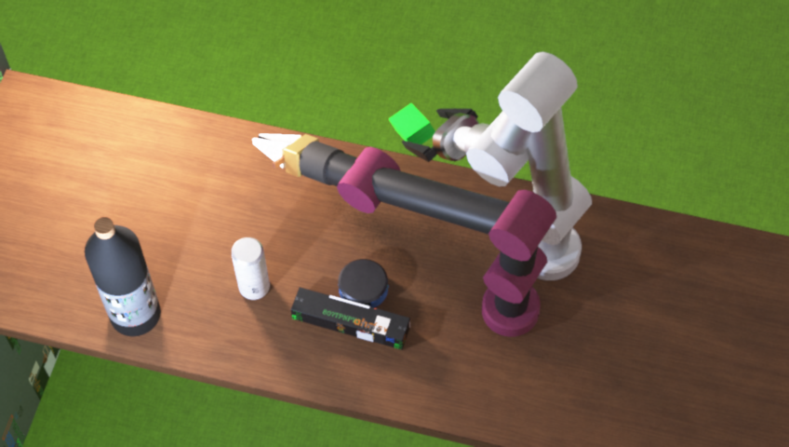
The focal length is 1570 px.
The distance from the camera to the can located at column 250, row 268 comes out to 2.59 m.
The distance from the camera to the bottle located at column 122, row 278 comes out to 2.49 m.
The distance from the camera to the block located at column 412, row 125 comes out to 2.71 m.
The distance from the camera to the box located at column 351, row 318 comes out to 2.64 m.
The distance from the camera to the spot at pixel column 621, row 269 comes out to 2.72 m.
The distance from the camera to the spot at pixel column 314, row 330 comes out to 2.67 m.
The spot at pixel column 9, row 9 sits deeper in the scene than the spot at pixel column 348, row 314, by 1.41 m.
